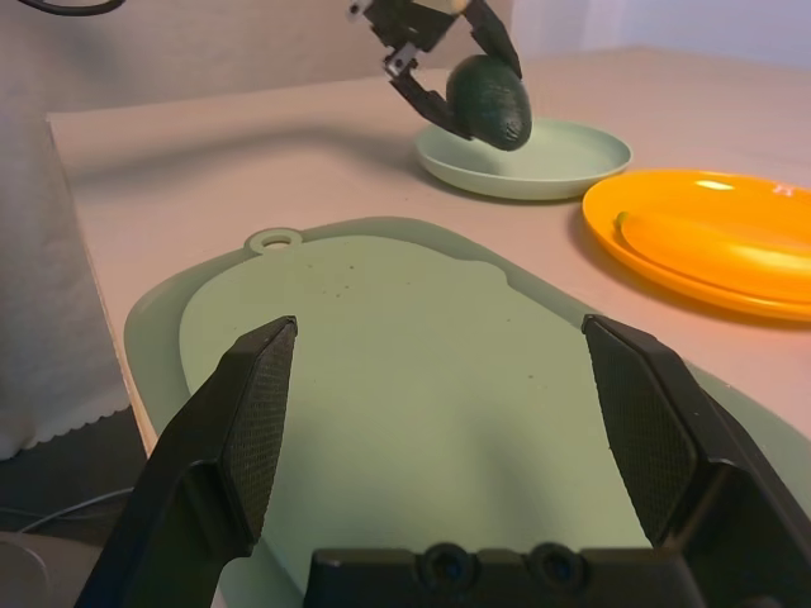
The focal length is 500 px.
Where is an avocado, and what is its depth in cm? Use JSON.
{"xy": [488, 100], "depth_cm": 38.0}
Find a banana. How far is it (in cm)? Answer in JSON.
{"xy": [755, 262], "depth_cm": 27.7}
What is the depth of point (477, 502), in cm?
17.8
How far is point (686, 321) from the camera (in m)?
0.271
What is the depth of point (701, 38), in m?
1.058
